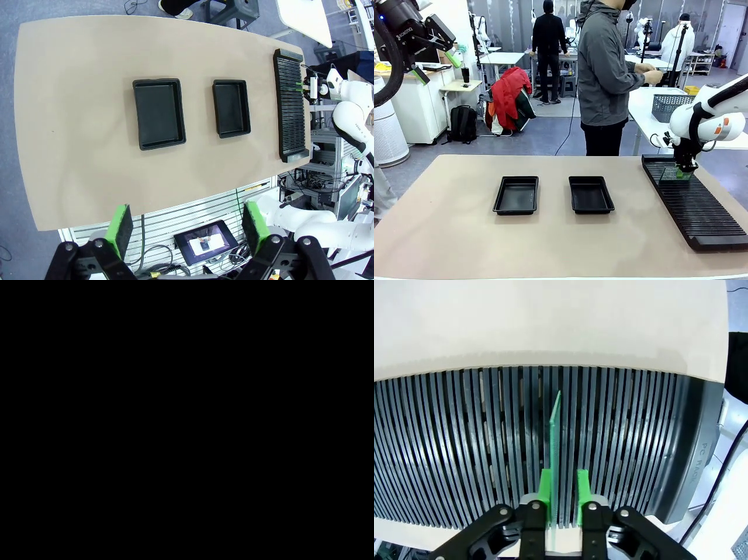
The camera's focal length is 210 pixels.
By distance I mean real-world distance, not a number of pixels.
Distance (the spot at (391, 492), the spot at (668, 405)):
317 millimetres.
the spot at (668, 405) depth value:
184 millimetres.
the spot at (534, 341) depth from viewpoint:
171 millimetres.
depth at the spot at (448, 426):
165 millimetres.
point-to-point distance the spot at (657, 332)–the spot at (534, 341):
122 millimetres.
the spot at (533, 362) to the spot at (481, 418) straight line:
66 millimetres.
